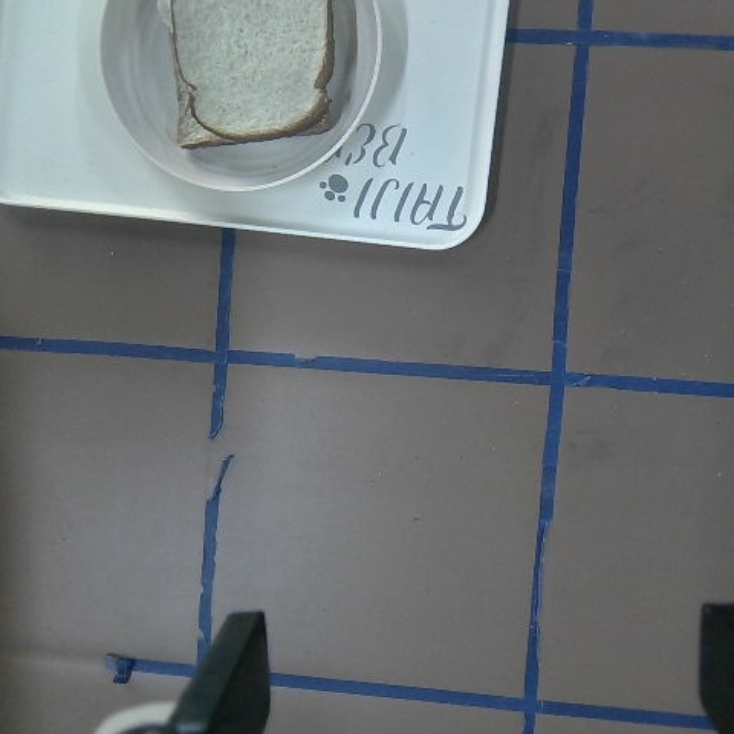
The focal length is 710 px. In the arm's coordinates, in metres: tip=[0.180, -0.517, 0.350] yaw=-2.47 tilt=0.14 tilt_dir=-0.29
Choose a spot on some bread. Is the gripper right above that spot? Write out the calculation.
Bread: at (256, 60)
Spot straight below the gripper: (484, 455)
Gap right in the image ~ -0.147 m
Gap up in the image ~ 0.271 m
Image right, in the arm's axes = (cos(yaw), sin(yaw)) = (cos(-2.47), sin(-2.47)) = (-0.783, -0.622)
Image up, in the arm's axes = (-sin(yaw), cos(yaw)) = (0.622, -0.783)
Move = gap right * image right + gap up * image up = -0.147 * (-0.783, -0.622) + 0.271 * (0.622, -0.783) = (0.284, -0.121) m
Target = tip + move = (0.180, -0.517) + (0.284, -0.121) = (0.464, -0.638) m
Distance to move = sqrt(0.284**2 + (-0.121)**2) = 0.309 m
Lined up (within 0.02 m)? 0.309 >= 0.02, so no
